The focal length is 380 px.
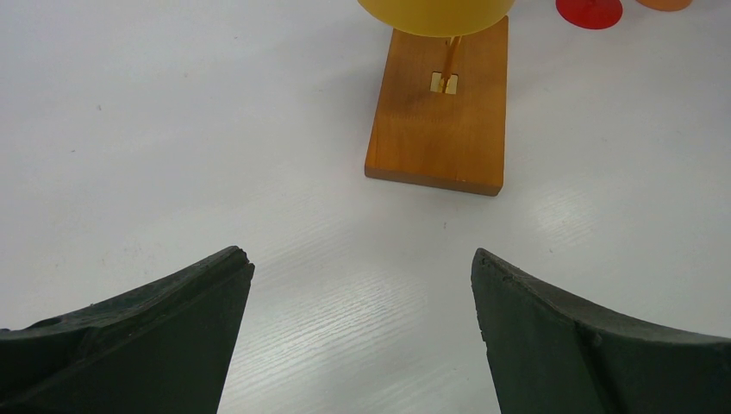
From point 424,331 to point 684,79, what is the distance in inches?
15.09

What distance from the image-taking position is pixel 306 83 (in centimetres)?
39.1

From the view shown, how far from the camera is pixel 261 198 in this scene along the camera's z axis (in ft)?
1.107

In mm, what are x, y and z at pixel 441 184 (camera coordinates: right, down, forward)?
(63, -24, 331)

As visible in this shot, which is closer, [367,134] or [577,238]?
[577,238]

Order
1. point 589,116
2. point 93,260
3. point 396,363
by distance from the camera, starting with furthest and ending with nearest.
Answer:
1. point 589,116
2. point 93,260
3. point 396,363

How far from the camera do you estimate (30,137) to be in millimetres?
366

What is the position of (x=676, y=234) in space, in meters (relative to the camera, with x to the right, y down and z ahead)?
(0.265, 0.020, 0.320)

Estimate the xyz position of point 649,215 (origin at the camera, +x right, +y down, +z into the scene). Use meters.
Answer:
(0.247, 0.003, 0.328)

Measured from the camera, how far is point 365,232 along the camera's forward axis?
1.063 feet

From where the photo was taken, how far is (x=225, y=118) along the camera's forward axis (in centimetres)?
37.3

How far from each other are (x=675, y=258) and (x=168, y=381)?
378 mm

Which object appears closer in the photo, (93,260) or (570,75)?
(93,260)

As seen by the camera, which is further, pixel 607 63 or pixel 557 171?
pixel 607 63

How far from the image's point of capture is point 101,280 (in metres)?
0.308

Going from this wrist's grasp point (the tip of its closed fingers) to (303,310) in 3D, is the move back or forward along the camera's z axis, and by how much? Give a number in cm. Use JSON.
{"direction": "forward", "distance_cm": 14.8}

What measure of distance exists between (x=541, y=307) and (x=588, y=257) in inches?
10.59

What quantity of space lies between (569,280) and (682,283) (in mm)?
93

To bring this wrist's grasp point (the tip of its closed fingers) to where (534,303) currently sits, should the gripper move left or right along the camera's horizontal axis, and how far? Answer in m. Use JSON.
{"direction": "right", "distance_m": 0.044}

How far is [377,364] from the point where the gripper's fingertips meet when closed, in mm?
165

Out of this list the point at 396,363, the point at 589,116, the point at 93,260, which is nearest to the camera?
the point at 396,363

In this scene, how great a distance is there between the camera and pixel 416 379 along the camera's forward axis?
0.909 feet

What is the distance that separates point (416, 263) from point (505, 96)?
7.26 inches

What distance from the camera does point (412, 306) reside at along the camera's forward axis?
0.298m

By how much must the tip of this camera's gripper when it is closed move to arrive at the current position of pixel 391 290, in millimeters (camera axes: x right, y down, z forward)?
(22, 47, 154)

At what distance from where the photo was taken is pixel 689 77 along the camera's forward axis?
1.281 ft

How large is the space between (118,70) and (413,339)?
412mm
